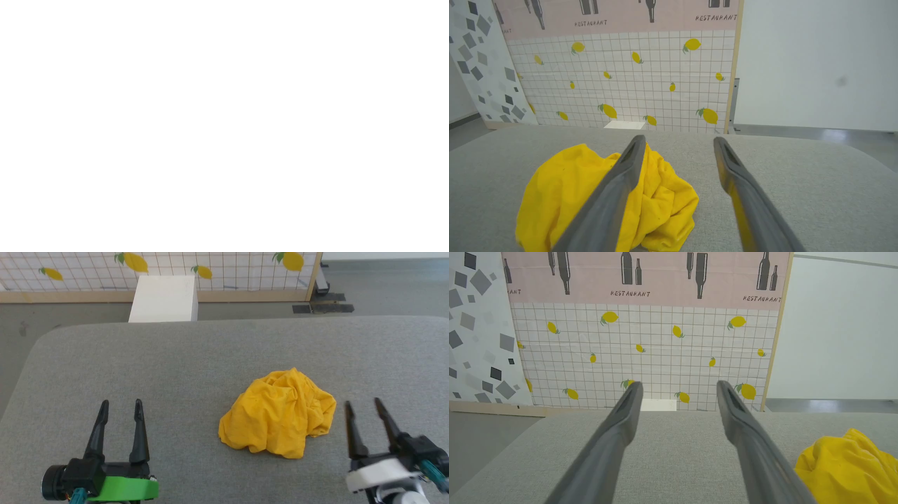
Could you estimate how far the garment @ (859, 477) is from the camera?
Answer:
It's roughly 20.0 centimeters from the lens.
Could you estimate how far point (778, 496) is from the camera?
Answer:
It's roughly 5.8 centimeters from the lens.
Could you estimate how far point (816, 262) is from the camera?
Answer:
It's roughly 94.4 centimeters from the lens.
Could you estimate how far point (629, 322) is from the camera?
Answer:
It's roughly 87.0 centimeters from the lens.
